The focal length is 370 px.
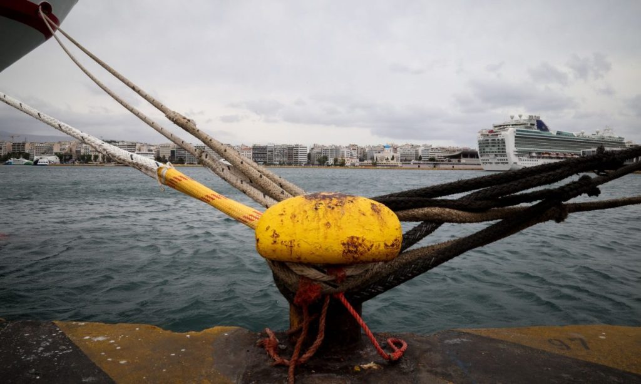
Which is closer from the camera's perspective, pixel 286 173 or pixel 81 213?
pixel 81 213

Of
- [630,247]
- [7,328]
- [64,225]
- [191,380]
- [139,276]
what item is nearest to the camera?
[191,380]

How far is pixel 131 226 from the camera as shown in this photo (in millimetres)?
9852

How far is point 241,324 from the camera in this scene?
380 centimetres

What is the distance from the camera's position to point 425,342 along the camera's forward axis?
6.95ft

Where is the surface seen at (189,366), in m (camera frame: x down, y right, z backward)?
(0.86, -0.64, -1.81)

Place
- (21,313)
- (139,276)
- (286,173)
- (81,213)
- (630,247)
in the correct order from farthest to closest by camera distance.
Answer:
1. (286,173)
2. (81,213)
3. (630,247)
4. (139,276)
5. (21,313)

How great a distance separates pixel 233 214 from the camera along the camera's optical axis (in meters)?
2.42

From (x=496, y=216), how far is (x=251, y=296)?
339cm

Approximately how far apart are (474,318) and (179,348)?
321 cm

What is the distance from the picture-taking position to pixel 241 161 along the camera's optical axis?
2607 millimetres

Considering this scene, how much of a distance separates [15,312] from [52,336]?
97.0 inches

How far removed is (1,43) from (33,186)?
26863 mm

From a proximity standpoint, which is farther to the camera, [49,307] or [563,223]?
[563,223]

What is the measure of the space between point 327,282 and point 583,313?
12.9ft

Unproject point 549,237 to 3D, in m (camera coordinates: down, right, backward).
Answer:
(1.10, 5.56, -8.96)

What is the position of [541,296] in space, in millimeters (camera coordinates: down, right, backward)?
(1325, 2805, -4688)

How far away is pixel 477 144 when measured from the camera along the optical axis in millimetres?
74500

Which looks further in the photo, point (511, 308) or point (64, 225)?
point (64, 225)

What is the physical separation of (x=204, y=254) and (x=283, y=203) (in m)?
5.57

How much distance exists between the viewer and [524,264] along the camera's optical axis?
6.36 metres

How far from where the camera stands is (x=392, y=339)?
6.62 ft

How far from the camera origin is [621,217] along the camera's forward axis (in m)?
12.9
